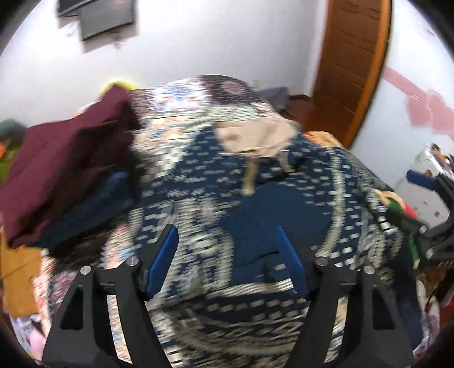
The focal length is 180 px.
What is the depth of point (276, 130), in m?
0.37
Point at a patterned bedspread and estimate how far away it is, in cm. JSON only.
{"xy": [227, 306], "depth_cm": 17.1}
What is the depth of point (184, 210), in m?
0.26
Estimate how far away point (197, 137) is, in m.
0.37
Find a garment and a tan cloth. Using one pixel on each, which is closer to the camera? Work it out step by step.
Garment: pixel (112, 196), depth ≈ 21.4 cm
Tan cloth: pixel (264, 137), depth ≈ 33.8 cm
Comparison: 21.4 < 33.8
Answer: garment
